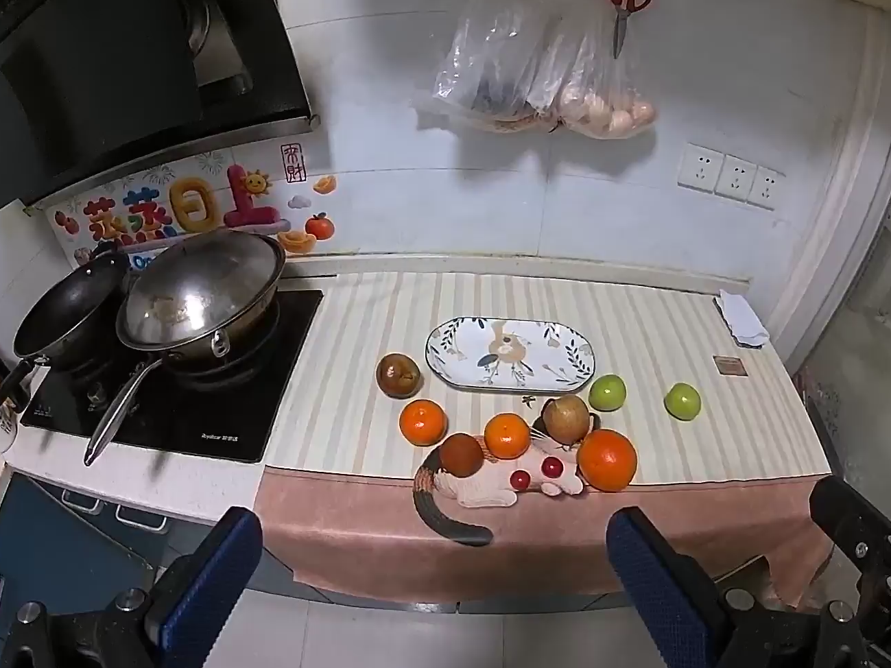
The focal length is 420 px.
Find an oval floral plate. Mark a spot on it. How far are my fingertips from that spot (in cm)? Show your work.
Where the fingertips would meet: pixel (431, 495), depth ≈ 13.1 cm
Oval floral plate: pixel (472, 352), depth ≈ 70.0 cm
Forward = object depth - fingertip depth = 70.0 - 13.1 = 56.9 cm
Right of the fingertips ≈ 6.9 cm
Down from the fingertips ≈ -9.0 cm
Total distance = √(forward² + right² + down²) = √(56.9² + 6.9² + (-9.0)²) = 58.0 cm
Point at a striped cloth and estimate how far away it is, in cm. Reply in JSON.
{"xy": [656, 337], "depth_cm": 72.9}
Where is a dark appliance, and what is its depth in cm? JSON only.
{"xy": [221, 414], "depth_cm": 63.2}
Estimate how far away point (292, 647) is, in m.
1.039
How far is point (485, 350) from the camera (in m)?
0.704
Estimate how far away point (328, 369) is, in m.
0.697
